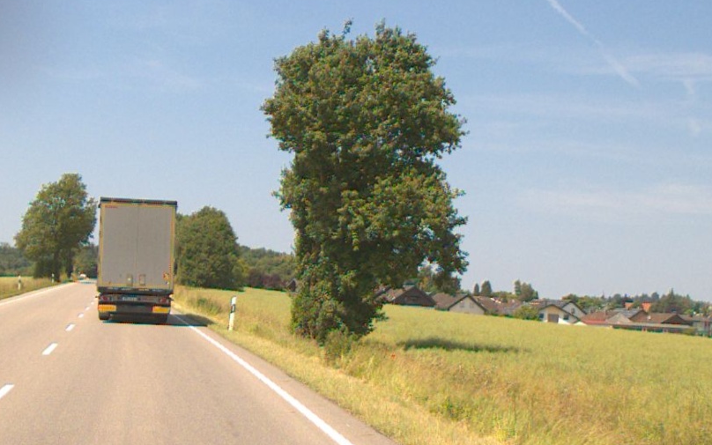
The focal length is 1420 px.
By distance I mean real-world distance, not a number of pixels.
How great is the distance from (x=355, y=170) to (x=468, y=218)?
382 centimetres

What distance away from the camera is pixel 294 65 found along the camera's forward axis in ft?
146

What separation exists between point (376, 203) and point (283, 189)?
759 centimetres

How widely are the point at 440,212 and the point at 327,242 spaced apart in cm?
349

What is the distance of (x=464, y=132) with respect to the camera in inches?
1763

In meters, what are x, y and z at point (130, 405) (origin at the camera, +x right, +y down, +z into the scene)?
(-2.73, 2.12, 17.07)

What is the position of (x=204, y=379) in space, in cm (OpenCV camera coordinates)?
(-235, 233, 2207)

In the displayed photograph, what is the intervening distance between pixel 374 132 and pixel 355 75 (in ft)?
6.66

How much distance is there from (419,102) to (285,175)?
304 inches

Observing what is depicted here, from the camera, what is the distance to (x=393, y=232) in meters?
41.6

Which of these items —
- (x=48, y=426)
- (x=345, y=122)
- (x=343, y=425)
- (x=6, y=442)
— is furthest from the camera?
(x=345, y=122)

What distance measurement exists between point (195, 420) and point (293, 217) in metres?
29.4

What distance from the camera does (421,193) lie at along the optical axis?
42249 mm

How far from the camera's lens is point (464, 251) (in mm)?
44393

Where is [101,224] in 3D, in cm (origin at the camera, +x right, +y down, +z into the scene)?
(-824, 5, 4564)

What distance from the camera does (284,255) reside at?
154ft

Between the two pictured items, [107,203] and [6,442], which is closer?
[6,442]

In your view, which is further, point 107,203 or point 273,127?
point 107,203

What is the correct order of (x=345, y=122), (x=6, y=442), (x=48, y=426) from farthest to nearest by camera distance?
(x=345, y=122), (x=48, y=426), (x=6, y=442)

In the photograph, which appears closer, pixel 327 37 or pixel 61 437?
pixel 61 437

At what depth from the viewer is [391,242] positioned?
4352 cm

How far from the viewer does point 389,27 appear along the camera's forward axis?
4552cm

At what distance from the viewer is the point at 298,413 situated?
54.7 feet
